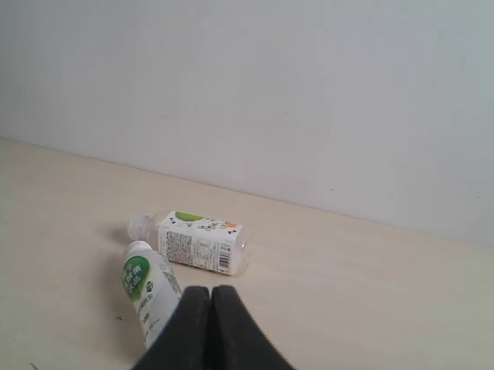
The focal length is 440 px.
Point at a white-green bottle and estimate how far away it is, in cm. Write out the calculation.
Pixel: (149, 279)
Edges: (130, 298), (176, 281)
Span in pixels = √((176 - 130)² + (298 - 281)²) = 49 px
True span ≈ 5.7 cm
Distance = focal length × true span / span in pixels = 440 × 5.7 / 49 = 51.2 cm
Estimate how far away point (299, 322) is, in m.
0.548
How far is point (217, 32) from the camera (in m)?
0.739
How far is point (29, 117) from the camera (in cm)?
103.3
